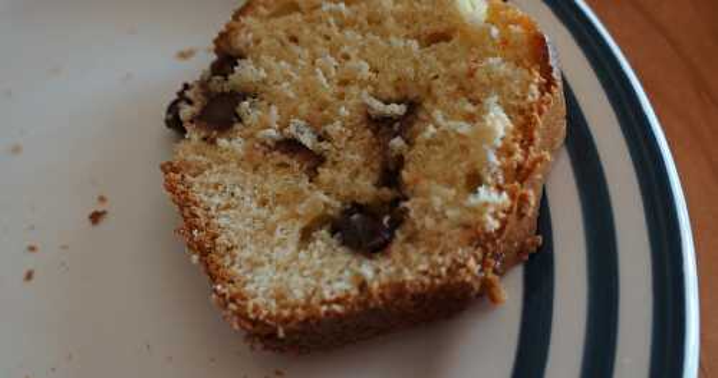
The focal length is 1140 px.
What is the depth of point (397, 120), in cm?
23.8
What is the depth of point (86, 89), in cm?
28.6
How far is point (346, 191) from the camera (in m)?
0.233
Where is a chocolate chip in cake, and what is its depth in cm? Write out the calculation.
Position in the image: (362, 230)
Edge pixels: (336, 219), (391, 240)
Apparent span = √((391 − 336)² + (240 − 219)²) = 59 px
True span ≈ 1.2 cm
Distance from the camera = focal length × true span / apparent span = 1140 × 1.2 / 59 = 23.2 cm
